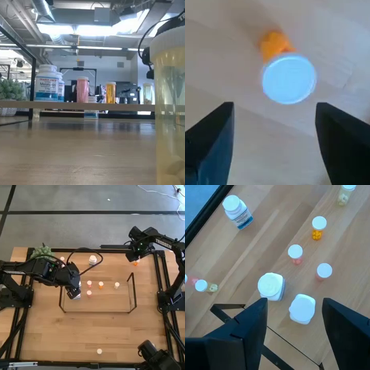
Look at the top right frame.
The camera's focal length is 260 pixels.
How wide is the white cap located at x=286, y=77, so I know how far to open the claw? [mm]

28 millimetres

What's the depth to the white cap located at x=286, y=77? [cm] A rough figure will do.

13 centimetres

